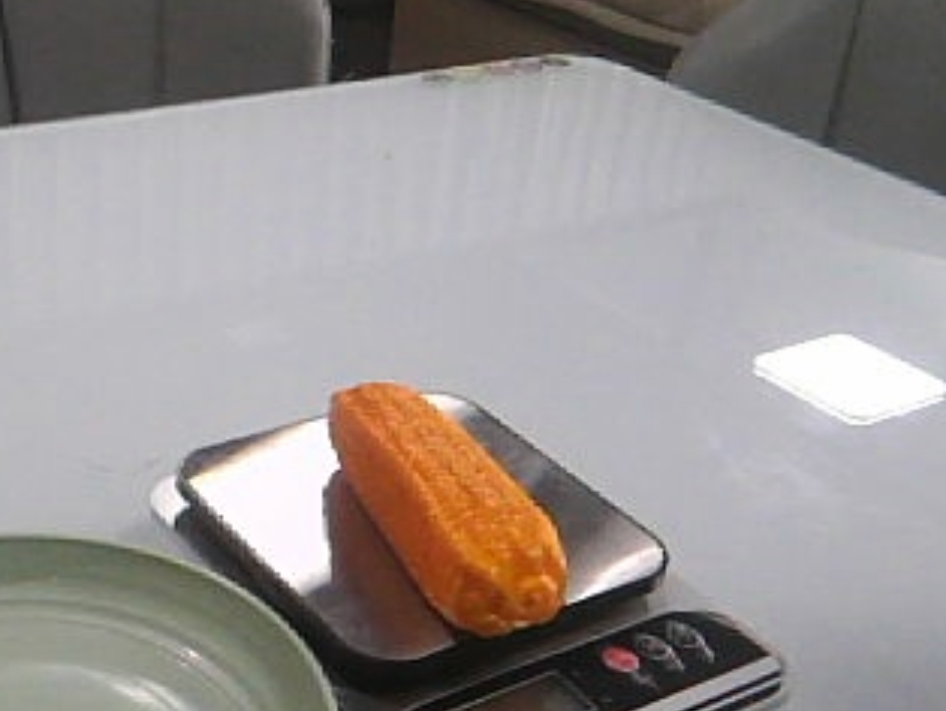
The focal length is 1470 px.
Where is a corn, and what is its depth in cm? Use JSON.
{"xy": [483, 549], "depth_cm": 45.0}
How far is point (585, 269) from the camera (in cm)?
82.4
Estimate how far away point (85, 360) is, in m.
0.697
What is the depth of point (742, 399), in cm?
70.5
